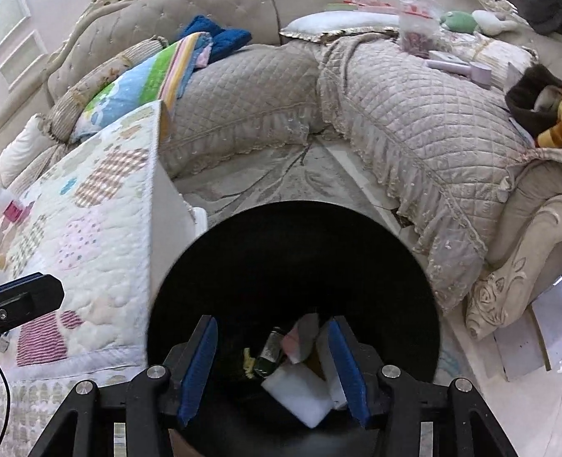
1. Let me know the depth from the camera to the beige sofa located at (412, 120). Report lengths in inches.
approximately 20.6 in
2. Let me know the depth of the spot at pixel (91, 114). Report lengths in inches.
approximately 29.3 in
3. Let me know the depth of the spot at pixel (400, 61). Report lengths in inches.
approximately 23.6 in
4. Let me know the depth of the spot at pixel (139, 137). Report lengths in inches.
approximately 13.1 in
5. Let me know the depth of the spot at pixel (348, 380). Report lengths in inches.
approximately 3.1 in
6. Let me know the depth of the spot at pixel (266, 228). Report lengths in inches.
approximately 8.4 in
